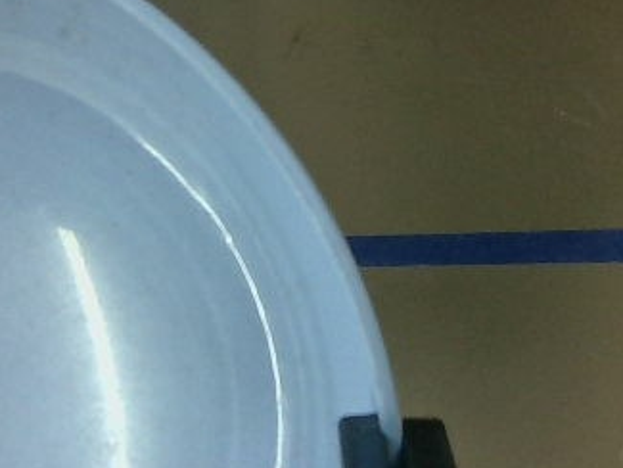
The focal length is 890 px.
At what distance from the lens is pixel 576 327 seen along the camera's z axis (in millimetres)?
265

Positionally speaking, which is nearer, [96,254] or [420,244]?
[96,254]

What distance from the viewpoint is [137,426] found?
18.6cm

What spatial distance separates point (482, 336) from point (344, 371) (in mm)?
111

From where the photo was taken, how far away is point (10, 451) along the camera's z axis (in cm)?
19.1

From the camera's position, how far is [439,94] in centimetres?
25.4

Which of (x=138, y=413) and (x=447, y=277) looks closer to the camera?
(x=138, y=413)

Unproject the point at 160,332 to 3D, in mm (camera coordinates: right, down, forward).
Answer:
(-30, 19, 180)

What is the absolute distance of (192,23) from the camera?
265mm

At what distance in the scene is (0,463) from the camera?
0.19 m

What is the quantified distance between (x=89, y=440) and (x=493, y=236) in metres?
0.13

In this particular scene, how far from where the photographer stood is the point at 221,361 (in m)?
0.18

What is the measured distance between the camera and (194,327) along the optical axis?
0.18 meters

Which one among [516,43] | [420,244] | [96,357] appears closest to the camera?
[96,357]

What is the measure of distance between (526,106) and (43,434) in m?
0.15

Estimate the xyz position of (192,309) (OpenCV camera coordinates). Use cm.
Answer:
(-2.3, 1.5, 17.8)

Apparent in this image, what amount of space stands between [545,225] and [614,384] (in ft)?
0.17

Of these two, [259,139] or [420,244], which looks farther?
[420,244]

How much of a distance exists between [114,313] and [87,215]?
0.81 inches

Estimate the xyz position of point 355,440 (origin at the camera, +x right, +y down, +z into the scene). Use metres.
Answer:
(0.007, 0.034, 0.151)

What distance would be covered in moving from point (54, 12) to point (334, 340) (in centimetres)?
8.0

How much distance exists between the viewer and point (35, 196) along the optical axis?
0.17 metres

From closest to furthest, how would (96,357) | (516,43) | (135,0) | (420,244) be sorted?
(135,0) → (96,357) → (516,43) → (420,244)
